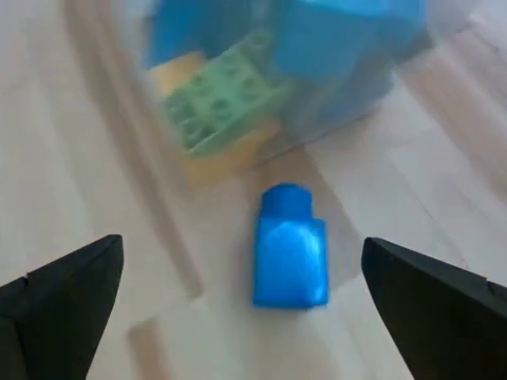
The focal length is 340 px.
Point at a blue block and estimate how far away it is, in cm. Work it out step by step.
Location: (290, 241)
Opposite edges: (290, 184), (290, 308)
Apparent size = 308 - 184 = 124 px
Real size ≈ 5.9 cm
Depth = focal length · real size / apparent size = 340 · 5.9 / 124 = 16.2 cm
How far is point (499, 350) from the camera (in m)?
0.062
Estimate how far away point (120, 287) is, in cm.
17.9
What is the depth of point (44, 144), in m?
0.212
